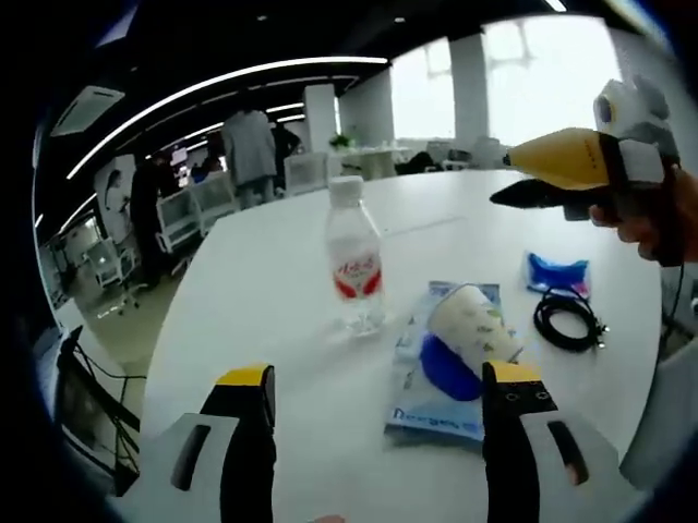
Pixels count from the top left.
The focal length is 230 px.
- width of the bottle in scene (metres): 0.049
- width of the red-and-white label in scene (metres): 0.046
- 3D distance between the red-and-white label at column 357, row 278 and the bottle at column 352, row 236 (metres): 0.041
